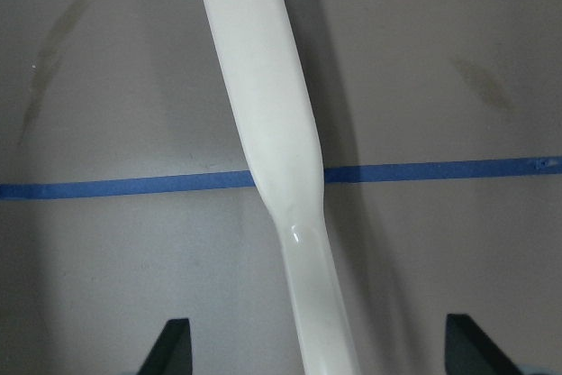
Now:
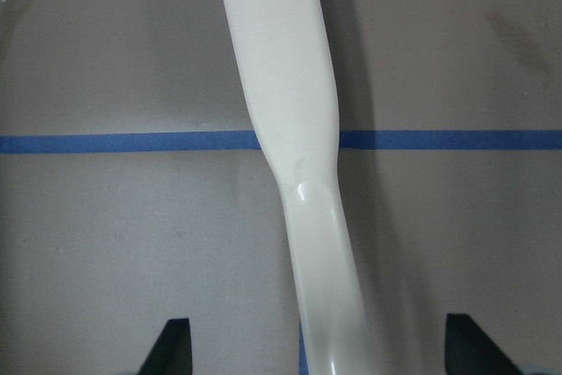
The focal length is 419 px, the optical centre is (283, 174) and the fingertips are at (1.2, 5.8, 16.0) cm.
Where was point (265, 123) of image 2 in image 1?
[261, 175]
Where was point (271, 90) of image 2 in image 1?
[265, 147]
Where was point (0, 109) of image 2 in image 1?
[37, 161]
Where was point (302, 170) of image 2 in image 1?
[294, 215]
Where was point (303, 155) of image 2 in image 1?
[294, 201]
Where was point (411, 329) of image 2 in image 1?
[400, 337]
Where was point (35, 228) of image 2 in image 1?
[73, 262]
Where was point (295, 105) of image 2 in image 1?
[285, 160]
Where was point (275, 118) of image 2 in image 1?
[269, 171]
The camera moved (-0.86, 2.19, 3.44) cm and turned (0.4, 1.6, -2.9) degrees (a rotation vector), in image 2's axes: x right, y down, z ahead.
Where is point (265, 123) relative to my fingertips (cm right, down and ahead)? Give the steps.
In image 1: (261, 175)
Lens distortion: small
With the camera's turn undone = (261, 175) rotated by (-0.4, -1.6, 2.9) degrees = (249, 177)
Parallax in y = 177 - 123 = 54 px
Pixels from centre = 177 - 174 = 3 px
Depth = (focal length * move down - pixels from centre * move ahead) / parallax = (419 * 2.19 - 3 * 3.44) / 54 = (917.61 - 10.32) / 54 = 907.29 / 54 = 16.8 cm
Right of the camera = (x - centre x) * depth / focal length = (265 - 283) * 16.8 / 419 = -0.7 cm
Down from the camera = (y - centre y) * depth / focal length = (123 - 174) * 16.8 / 419 = -2.0 cm
Offset = (right, down, depth) - fingertips = (-0.7, -2.0, 16.8) - (1.2, 5.8, 16.0) = (-1.9, -7.8, 0.8) cm
Is that point where the fingertips would close? no
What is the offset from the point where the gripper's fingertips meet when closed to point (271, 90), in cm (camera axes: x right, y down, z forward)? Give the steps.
In image 1: (265, 147)
Lens distortion: small
With the camera's turn undone = (265, 147) rotated by (-0.4, -1.6, 2.9) degrees = (255, 149)
Parallax in y = 149 - 90 = 59 px
Pixels from centre = 149 - 174 = -25 px
Depth = (focal length * move down - pixels from centre * move ahead) / parallax = (419 * 2.19 - (-25) * 3.44) / 59 = (917.61 - (-86)) / 59 = 1003.61 / 59 = 17.0 cm
Right of the camera = (x - centre x) * depth / focal length = (271 - 283) * 17.0 / 419 = -0.5 cm
Down from the camera = (y - centre y) * depth / focal length = (90 - 174) * 17.0 / 419 = -3.4 cm
Offset = (right, down, depth) - fingertips = (-0.5, -3.4, 17.0) - (1.2, 5.8, 16.0) = (-1.7, -9.2, 1.0) cm
Is that point where the fingertips would close? no
